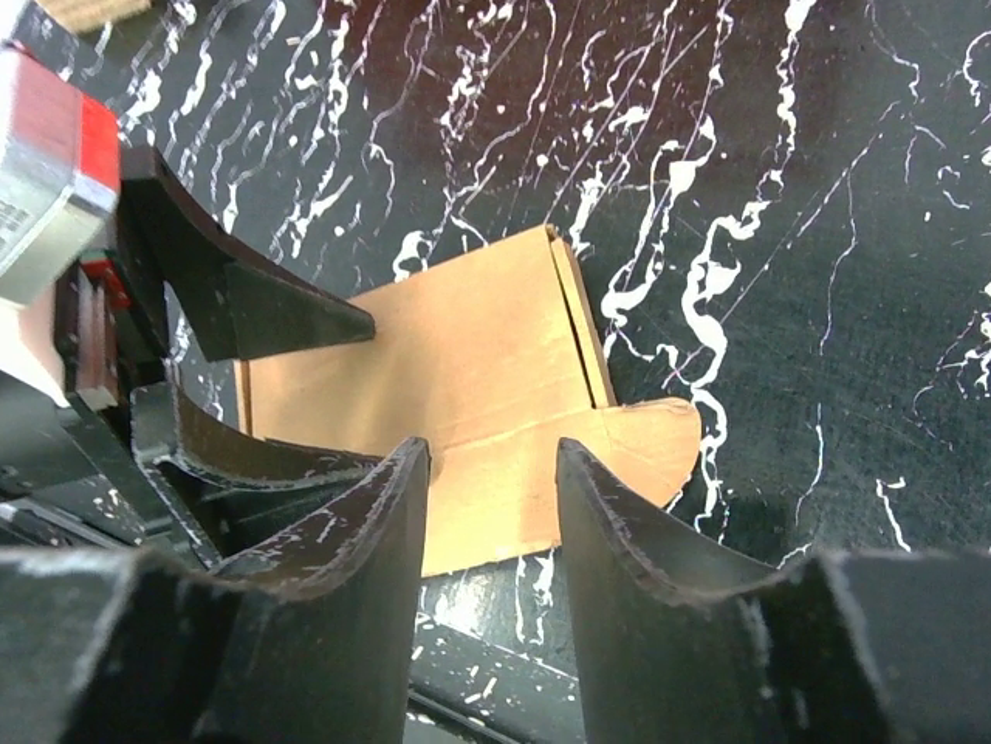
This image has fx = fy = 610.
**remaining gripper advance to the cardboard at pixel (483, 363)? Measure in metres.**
~0.094 m

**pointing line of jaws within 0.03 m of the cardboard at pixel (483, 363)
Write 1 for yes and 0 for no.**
0

